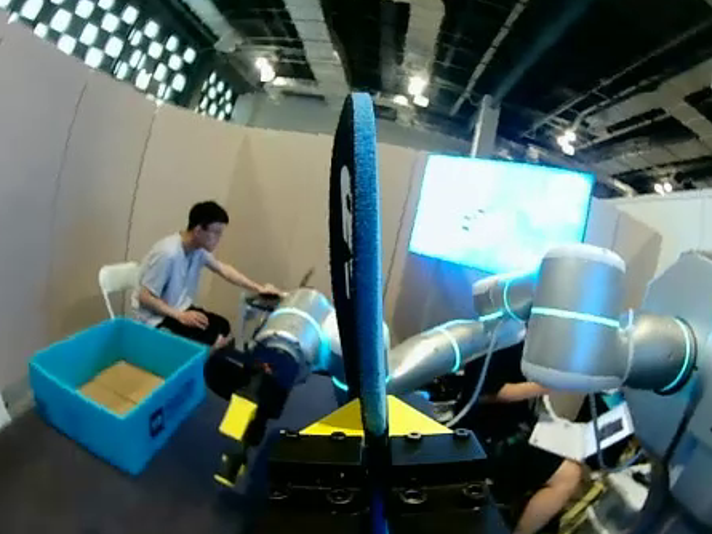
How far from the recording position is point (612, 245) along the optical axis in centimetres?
202.1

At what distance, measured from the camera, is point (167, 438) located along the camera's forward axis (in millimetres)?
573

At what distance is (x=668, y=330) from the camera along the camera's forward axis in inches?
12.56

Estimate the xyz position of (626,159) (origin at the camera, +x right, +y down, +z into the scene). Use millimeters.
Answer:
(5119, -2099, 4694)

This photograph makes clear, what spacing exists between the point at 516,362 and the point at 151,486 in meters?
1.29

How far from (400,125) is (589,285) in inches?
258.33

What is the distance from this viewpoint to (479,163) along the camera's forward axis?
182.7cm

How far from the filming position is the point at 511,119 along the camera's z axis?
537.9 cm

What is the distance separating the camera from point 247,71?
17.896 ft

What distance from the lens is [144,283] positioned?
1640 millimetres

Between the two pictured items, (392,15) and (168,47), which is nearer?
(392,15)

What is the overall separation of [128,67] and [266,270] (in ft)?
13.11

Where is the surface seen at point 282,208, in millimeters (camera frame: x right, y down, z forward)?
(-577, -454, 2578)

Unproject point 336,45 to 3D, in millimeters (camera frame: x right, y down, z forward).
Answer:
(-359, -3466, 4486)

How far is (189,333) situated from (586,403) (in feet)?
9.11

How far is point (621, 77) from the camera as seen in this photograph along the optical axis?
304.2 cm

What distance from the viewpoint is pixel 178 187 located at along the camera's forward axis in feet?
7.82

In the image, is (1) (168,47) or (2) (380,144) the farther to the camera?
(1) (168,47)

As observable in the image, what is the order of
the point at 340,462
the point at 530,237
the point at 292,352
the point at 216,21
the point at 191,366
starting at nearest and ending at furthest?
1. the point at 340,462
2. the point at 292,352
3. the point at 191,366
4. the point at 530,237
5. the point at 216,21

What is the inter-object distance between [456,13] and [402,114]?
2.84m

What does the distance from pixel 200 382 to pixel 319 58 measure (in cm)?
555.8

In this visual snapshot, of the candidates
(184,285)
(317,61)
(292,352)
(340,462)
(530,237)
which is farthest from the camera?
(317,61)

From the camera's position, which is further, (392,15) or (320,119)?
(320,119)
